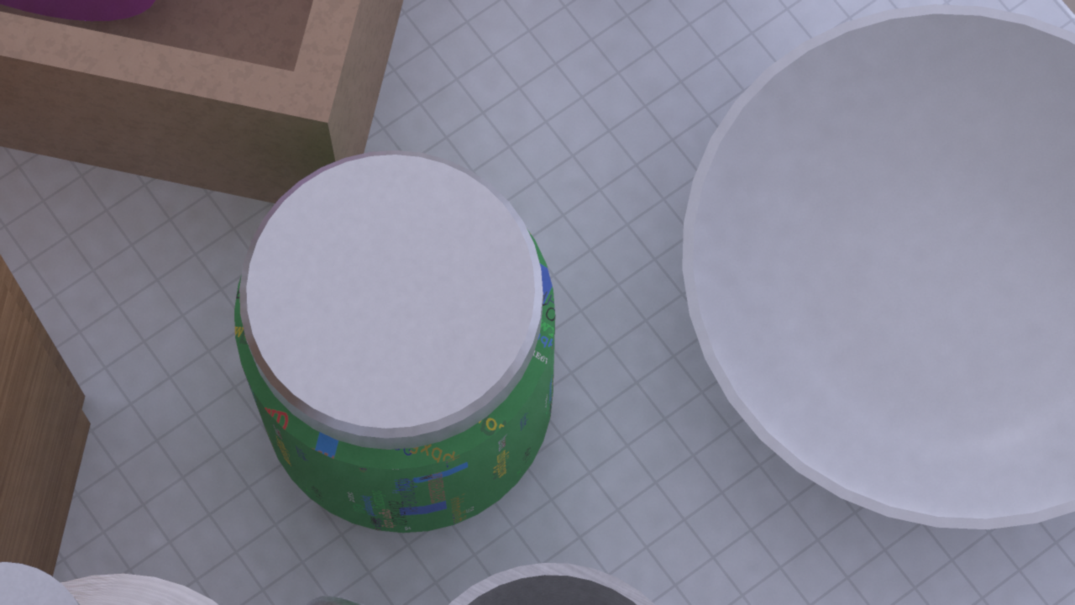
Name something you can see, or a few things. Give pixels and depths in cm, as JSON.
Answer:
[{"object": "jar", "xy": [398, 339], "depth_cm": 64.2}]

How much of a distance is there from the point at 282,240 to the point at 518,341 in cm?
6.6

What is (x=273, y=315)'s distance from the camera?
64.4 cm

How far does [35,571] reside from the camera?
0.417 meters

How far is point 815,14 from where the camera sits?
77.8 cm

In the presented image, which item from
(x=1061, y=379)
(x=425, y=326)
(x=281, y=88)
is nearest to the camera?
(x=425, y=326)

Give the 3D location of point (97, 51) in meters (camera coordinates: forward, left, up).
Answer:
(0.692, 0.120, 0.068)

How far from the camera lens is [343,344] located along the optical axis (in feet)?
2.106

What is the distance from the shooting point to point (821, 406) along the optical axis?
0.729 m

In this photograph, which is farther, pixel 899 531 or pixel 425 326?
pixel 899 531

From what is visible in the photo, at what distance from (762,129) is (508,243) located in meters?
0.117

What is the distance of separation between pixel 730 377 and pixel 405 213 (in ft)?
0.359

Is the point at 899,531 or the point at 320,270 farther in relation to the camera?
the point at 899,531

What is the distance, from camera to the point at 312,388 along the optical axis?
2.094ft

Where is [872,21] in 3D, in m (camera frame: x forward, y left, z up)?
(0.733, -0.097, 0.081)

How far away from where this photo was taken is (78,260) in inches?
29.63

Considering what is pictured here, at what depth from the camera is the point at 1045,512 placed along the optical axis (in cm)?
68.7

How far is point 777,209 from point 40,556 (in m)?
0.234
